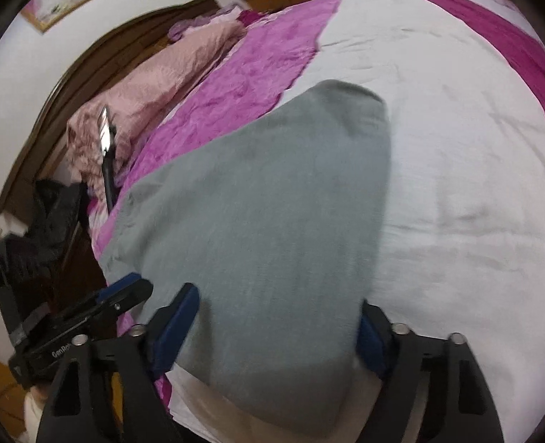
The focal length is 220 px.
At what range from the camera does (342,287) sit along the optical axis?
0.087 meters

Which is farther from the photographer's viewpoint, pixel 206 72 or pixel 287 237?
pixel 206 72

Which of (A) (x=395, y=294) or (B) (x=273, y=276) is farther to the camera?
(B) (x=273, y=276)

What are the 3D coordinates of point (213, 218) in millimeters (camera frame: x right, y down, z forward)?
(-42, -2, 151)

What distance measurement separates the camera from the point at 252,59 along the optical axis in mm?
411

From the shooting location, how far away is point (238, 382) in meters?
0.088

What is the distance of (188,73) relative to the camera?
53.6 cm

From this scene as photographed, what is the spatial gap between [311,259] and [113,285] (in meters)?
0.170

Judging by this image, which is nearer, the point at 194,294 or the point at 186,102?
the point at 194,294

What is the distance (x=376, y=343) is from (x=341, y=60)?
0.294m

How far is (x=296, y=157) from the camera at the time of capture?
0.441 ft

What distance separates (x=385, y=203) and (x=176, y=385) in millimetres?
182

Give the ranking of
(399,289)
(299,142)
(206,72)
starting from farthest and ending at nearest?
1. (206,72)
2. (299,142)
3. (399,289)

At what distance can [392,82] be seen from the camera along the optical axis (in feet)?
0.481

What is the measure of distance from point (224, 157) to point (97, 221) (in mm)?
452

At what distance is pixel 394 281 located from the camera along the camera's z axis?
0.277ft

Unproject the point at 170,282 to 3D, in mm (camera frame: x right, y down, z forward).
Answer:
(-76, 45, 147)

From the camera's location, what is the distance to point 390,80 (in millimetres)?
149

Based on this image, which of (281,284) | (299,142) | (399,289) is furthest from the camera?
(299,142)

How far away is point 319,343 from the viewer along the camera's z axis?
0.265 ft

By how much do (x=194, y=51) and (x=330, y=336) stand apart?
2.730ft

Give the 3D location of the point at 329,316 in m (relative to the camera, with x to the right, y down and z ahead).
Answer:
(0.024, 0.040, 0.084)
